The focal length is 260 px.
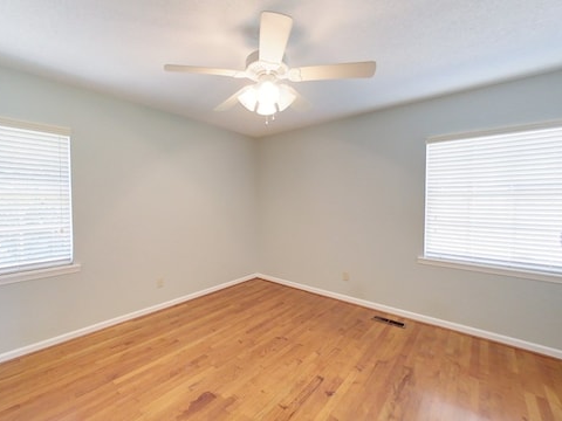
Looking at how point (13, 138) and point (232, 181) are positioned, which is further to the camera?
point (232, 181)

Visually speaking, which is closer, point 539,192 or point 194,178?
point 539,192

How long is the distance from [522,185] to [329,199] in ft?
5.93

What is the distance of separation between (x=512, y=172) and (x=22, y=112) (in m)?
4.26

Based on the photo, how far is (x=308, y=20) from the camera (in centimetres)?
159

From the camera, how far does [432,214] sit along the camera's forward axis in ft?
10.1

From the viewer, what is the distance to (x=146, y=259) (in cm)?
285

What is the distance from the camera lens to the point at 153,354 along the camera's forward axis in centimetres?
211

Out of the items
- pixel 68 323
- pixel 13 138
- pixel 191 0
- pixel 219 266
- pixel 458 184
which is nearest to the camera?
pixel 191 0

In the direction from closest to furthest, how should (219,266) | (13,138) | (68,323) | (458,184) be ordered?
(13,138) < (68,323) < (458,184) < (219,266)

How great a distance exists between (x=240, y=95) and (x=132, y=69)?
100 cm

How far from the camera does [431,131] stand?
302 centimetres

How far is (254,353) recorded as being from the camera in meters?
2.26

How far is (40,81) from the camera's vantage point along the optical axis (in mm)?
2016

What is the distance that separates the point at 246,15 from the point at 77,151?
1967 mm

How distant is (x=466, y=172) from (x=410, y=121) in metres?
0.77

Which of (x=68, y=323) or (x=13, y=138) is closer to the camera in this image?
(x=13, y=138)

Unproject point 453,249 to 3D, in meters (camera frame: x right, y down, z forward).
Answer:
(1.70, 0.40, 2.97)

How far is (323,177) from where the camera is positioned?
3757mm

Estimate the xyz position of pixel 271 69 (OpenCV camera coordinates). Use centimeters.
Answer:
(-8, -87, 164)

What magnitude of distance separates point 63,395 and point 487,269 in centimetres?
363

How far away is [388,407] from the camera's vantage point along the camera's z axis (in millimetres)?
1807

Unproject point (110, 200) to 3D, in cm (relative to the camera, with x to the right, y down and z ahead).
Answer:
(-177, -10, 250)
